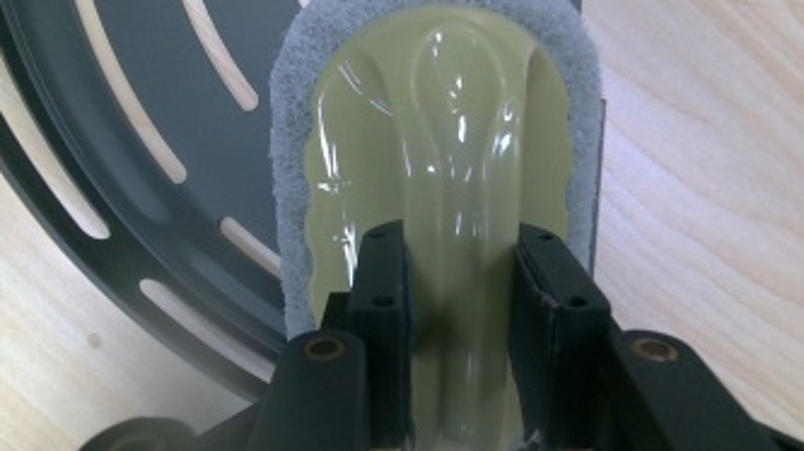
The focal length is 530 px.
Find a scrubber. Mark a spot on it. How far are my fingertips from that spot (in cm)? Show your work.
Where the fingertips would meet: pixel (451, 264), depth ≈ 11.2 cm
Scrubber: pixel (438, 100), depth ≈ 9.4 cm
Ahead = object depth − fingertip depth = 9.4 − 11.2 = -1.8 cm
Right of the fingertips ≈ -0.4 cm
Down from the fingertips ≈ -3.1 cm
Total distance = √(ahead² + right² + down²) = √((-1.8)² + (-0.4)² + (-3.1)²) = 3.6 cm
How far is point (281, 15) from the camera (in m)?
0.193
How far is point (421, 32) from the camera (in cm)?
9.8
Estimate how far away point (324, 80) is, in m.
0.113
